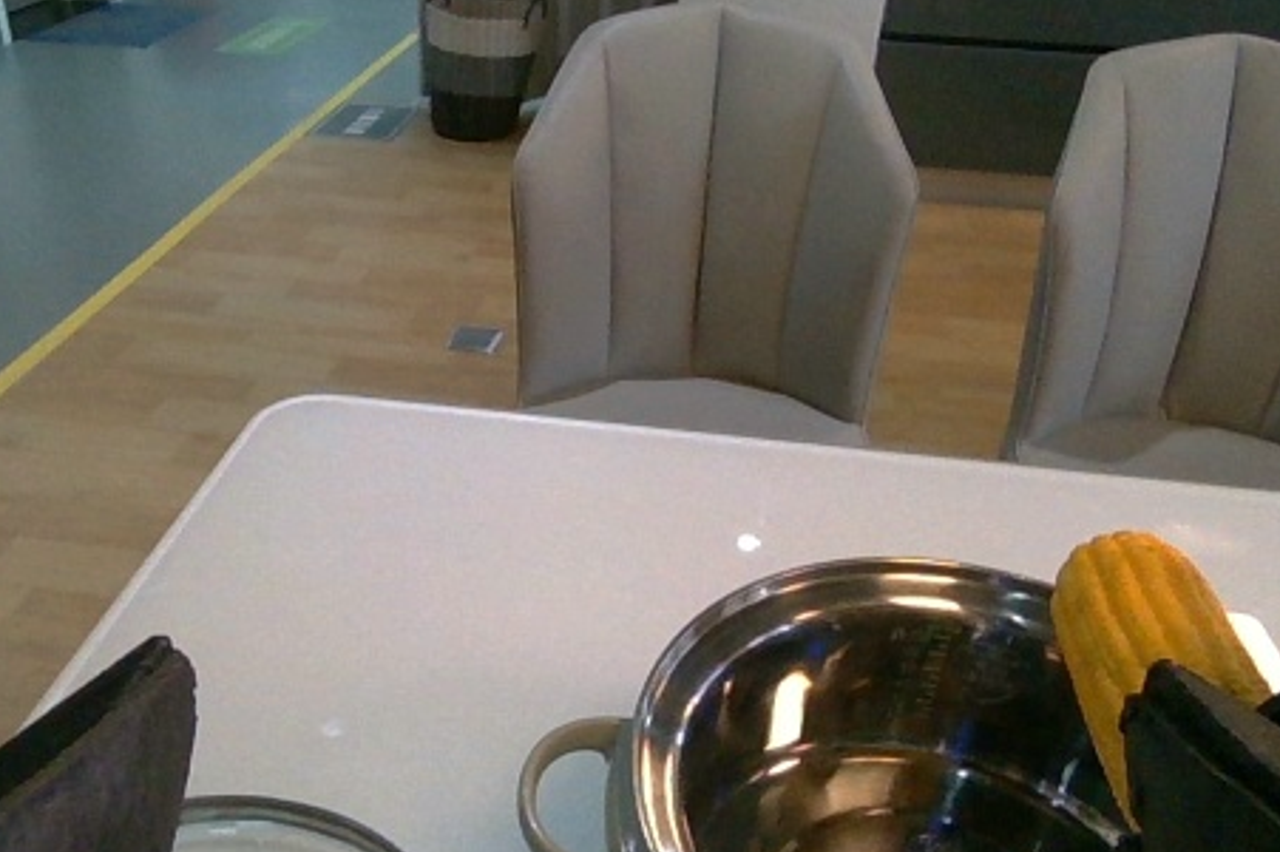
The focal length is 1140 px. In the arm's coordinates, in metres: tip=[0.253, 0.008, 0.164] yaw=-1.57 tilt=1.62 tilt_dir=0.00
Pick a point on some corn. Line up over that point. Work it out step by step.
Corn: at (1150, 617)
Where the gripper would land: below the picture
Offset right in the picture ≈ 0.168 m
Offset up in the picture ≈ 0.185 m
Picture right, in the arm's axes = (cos(yaw), sin(yaw)) = (cos(-1.57), sin(-1.57)) = (0.001, -1.000)
Picture up, in the arm's axes = (-sin(yaw), cos(yaw)) = (1.000, 0.001)
Move = offset right * picture right + offset up * picture up = 0.168 * (0.001, -1.000) + 0.185 * (1.000, 0.001) = (0.185, -0.168) m
Target = tip + move = (0.253, 0.008) + (0.185, -0.168) = (0.438, -0.160) m
Distance to move = sqrt(0.185^2 + (-0.168)^2) = 0.250 m
Lined up before the move (within 0.02 m)? 0.250 >= 0.02, so no
